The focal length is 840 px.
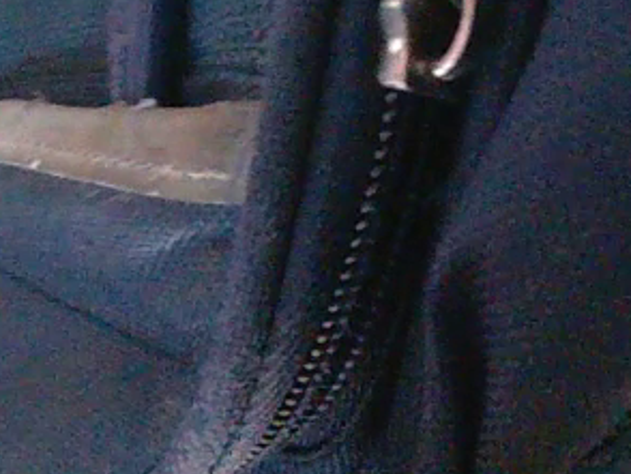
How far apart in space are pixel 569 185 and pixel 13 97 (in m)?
0.12

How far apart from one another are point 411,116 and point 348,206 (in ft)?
0.04

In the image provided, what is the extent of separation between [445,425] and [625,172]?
0.094 feet

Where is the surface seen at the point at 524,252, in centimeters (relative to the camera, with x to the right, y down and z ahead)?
(1.9, 0.1, 7.4)

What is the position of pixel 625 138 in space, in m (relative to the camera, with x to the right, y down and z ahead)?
(0.027, -0.008, 0.069)

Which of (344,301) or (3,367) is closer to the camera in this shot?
(344,301)

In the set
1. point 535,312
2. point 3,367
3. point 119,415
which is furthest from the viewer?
point 3,367

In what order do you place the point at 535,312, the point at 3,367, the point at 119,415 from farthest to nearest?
the point at 3,367 → the point at 119,415 → the point at 535,312

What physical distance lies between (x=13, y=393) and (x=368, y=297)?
67 mm

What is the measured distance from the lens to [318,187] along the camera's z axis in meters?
0.08

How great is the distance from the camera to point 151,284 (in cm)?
11.0

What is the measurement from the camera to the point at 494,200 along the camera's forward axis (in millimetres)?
75

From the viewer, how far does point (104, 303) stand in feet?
0.40

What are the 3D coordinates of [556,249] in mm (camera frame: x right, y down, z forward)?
(22, 1, 73)

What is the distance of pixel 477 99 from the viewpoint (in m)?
0.08

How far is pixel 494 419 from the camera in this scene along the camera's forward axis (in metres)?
0.08

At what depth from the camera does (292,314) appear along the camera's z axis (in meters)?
0.09

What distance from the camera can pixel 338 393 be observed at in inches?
3.78

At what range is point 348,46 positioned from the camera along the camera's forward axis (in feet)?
0.26

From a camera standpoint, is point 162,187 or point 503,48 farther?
point 162,187

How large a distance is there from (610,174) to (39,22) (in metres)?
0.13

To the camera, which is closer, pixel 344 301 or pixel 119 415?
pixel 344 301
